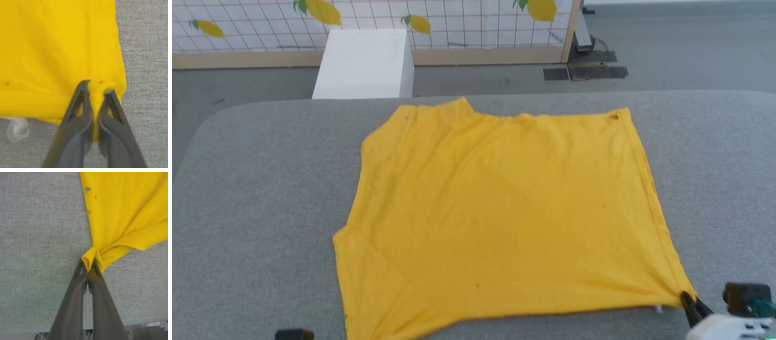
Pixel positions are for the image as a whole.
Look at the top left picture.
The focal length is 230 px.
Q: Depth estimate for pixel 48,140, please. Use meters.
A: Approx. 0.126 meters.
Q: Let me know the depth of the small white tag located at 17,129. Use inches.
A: Approx. 5.1 inches.
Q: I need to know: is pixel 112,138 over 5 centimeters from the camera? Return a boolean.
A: True
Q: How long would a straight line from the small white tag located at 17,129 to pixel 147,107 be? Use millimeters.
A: Approx. 72 millimeters.
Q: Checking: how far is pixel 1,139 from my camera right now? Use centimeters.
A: Approx. 12.9 centimeters.
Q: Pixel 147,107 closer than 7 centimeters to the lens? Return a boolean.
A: False
